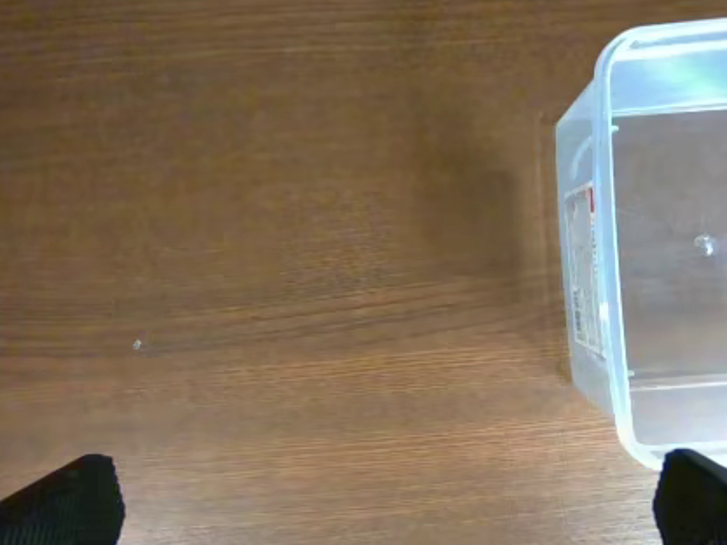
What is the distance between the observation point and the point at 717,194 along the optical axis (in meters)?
0.321

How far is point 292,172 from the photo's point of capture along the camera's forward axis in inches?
13.10

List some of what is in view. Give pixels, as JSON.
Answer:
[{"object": "container", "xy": [588, 318]}]

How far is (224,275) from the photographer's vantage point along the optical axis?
335mm

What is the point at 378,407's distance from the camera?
0.331 metres

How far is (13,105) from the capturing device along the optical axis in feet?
1.117

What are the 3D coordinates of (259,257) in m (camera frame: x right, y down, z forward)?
(-0.060, -0.009, 0.334)

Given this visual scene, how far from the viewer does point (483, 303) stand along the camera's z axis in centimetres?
32.8

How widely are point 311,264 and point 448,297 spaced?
3.21 inches

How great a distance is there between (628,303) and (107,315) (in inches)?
12.00

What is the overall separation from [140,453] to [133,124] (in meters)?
0.192

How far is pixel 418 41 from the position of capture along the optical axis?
32.9cm

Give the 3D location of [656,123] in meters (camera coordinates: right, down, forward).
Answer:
(0.171, -0.087, 0.322)

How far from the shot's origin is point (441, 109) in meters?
0.329

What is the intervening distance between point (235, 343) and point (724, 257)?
0.956ft
